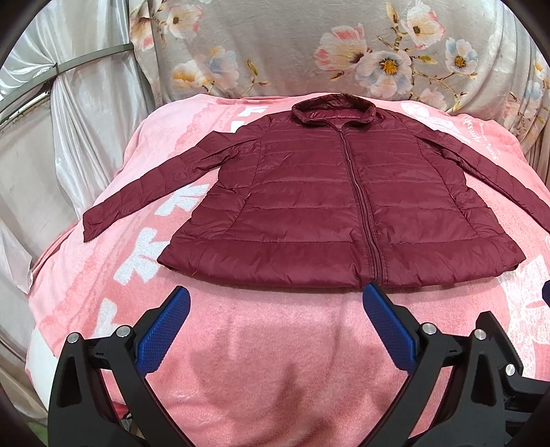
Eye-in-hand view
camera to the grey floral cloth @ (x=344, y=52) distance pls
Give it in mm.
Close to 485 millimetres.
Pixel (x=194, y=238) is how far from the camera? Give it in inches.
Close to 10.5 inches.
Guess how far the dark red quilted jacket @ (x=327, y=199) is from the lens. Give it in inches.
It's about 11.4 inches away.
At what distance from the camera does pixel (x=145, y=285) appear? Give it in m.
It's roughly 0.252 metres from the lens.
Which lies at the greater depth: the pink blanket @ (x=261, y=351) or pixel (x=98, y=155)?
I'd go with pixel (x=98, y=155).
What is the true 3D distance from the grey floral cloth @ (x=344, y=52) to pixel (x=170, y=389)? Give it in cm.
I'd say 86.5 centimetres.
